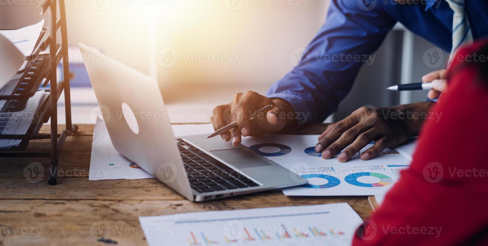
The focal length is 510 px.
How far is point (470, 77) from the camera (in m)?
0.438
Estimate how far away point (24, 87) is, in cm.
71.2
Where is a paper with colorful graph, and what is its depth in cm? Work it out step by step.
Location: (330, 168)
Edge pixels: (242, 143), (397, 180)
Apparent size = √((397 − 242)² + (180 − 143)²) = 159 px
Actual size ≈ 23.4 cm
Distance from the camera = focal length × actual size / apparent size = 510 × 23.4 / 159 = 75.1 cm
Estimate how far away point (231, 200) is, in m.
0.639
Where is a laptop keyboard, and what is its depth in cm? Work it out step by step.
Location: (210, 171)
Edge pixels: (178, 149), (258, 185)
Apparent size = √((258 − 178)² + (185 − 149)²) = 88 px
Actual size ≈ 12.0 cm
Distance from the camera = focal length × actual size / apparent size = 510 × 12.0 / 88 = 69.5 cm
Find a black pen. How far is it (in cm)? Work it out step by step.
Location: (412, 86)
Edge pixels: (386, 88), (432, 85)
Apparent size = √((432 − 386)² + (88 − 85)²) = 46 px
Actual size ≈ 6.9 cm
Distance from the camera = focal length × actual size / apparent size = 510 × 6.9 / 46 = 76.5 cm
